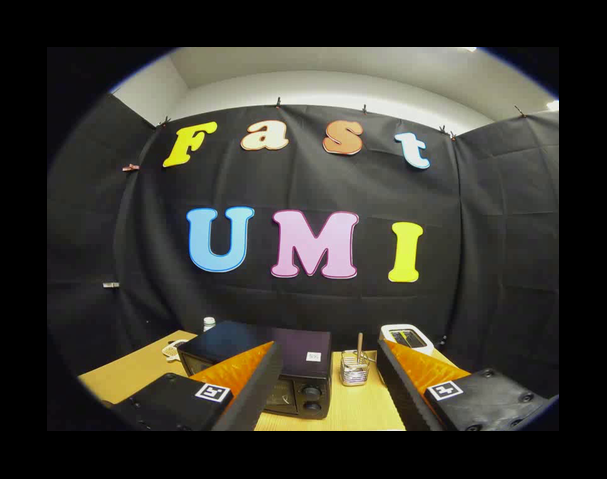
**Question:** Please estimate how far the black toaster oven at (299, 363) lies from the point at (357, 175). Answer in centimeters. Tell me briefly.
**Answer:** 87.6 cm

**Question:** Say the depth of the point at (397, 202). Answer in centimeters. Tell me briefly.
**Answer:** Depth: 87.8 cm.

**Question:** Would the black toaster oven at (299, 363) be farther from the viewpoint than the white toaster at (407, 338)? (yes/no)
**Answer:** No.

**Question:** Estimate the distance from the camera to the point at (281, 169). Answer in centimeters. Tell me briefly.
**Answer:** Somewhere near 89.4 cm.

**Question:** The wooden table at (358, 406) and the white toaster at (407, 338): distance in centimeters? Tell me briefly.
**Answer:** roughly 26.1 cm

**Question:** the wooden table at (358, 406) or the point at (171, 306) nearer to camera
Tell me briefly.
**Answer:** The wooden table at (358, 406) is nearer the lens.

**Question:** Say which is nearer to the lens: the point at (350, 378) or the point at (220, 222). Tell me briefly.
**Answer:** The point at (350, 378), it seems.

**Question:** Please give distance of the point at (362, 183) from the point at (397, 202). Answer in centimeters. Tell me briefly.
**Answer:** About 19.0 cm.

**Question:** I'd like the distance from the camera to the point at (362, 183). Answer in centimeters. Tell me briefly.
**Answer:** Its depth is about 88.9 cm.

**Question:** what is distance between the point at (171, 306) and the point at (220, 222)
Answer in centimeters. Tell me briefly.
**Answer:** ~52.5 cm

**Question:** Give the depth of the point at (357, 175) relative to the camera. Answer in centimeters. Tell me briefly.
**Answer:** About 89.4 cm from the camera.

